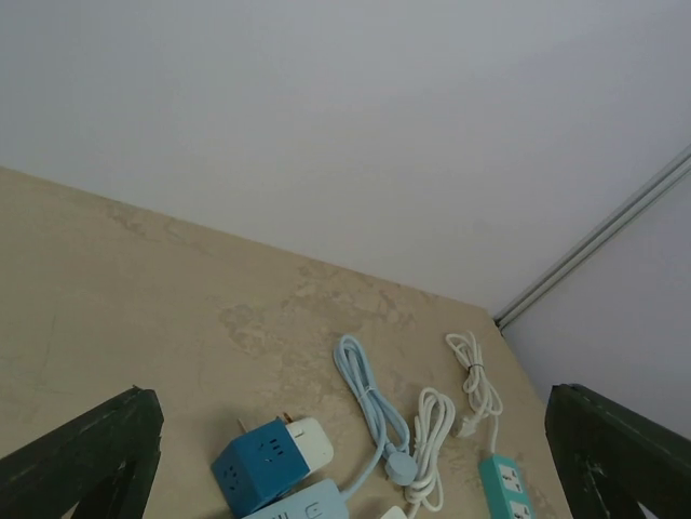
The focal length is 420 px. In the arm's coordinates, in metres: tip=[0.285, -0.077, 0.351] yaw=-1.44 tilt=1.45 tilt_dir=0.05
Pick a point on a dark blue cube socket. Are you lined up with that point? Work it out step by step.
Dark blue cube socket: pixel (251, 468)
Going straight down, the gripper lands: below the image
Gap right in the image ≈ 0.069 m
Gap up in the image ≈ 0.141 m
Image right, in the arm's axes = (cos(yaw), sin(yaw)) = (cos(-1.44), sin(-1.44)) = (0.130, -0.991)
Image up, in the arm's axes = (-sin(yaw), cos(yaw)) = (0.991, 0.130)
Move = gap right * image right + gap up * image up = 0.069 * (0.130, -0.991) + 0.141 * (0.991, 0.130) = (0.149, -0.050) m
Goal = tip + move = (0.285, -0.077) + (0.149, -0.050) = (0.434, -0.127) m
Length of the move = sqrt(0.149^2 + (-0.050)^2) = 0.157 m
Lined up (within 0.02 m)? 0.157 >= 0.02, so no
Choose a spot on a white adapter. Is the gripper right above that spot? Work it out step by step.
White adapter: pixel (308, 443)
Going straight down, the gripper lands: below the image
Gap right in the image ≈ 0.141 m
Gap up in the image ≈ 0.210 m
Image right, in the arm's axes = (cos(yaw), sin(yaw)) = (cos(-1.44), sin(-1.44)) = (0.130, -0.991)
Image up, in the arm's axes = (-sin(yaw), cos(yaw)) = (0.991, 0.130)
Move = gap right * image right + gap up * image up = 0.141 * (0.130, -0.991) + 0.210 * (0.991, 0.130) = (0.226, -0.112) m
Goal = tip + move = (0.285, -0.077) + (0.226, -0.112) = (0.511, -0.189) m
Length of the move = sqrt(0.226^2 + (-0.112)^2) = 0.252 m
Lined up (within 0.02 m)? 0.252 >= 0.02, so no
